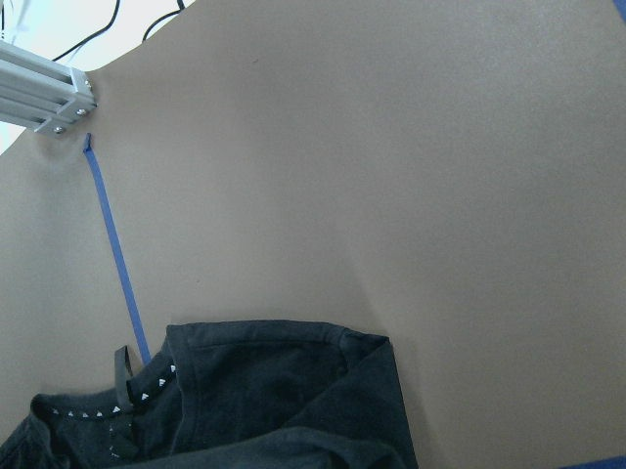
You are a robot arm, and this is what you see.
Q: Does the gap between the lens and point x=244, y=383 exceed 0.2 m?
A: Yes
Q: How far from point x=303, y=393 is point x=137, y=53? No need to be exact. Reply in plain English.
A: Roughly 0.32 m in a straight line.
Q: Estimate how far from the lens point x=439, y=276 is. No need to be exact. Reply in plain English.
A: 0.28 m, roughly.
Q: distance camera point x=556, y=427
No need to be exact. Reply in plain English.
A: I'd say 0.25 m.
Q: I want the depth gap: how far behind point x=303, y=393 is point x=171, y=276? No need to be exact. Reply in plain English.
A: Depth difference is 0.06 m.
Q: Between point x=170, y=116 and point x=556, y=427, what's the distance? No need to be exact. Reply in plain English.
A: 0.35 m
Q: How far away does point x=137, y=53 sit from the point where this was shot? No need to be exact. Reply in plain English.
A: Somewhere near 0.40 m.
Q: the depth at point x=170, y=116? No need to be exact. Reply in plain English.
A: About 0.38 m from the camera.
